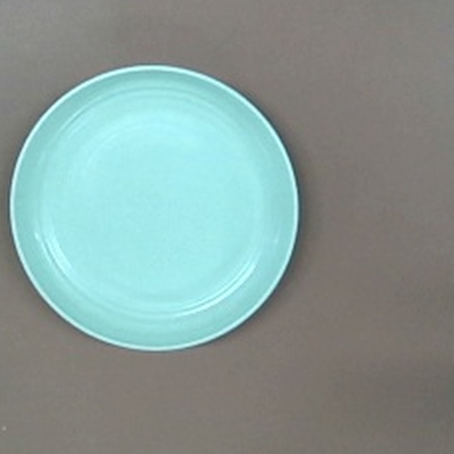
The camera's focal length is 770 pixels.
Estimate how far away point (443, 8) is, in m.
0.528
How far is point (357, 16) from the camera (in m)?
0.530
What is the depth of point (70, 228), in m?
0.549
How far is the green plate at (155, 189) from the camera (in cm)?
53.2
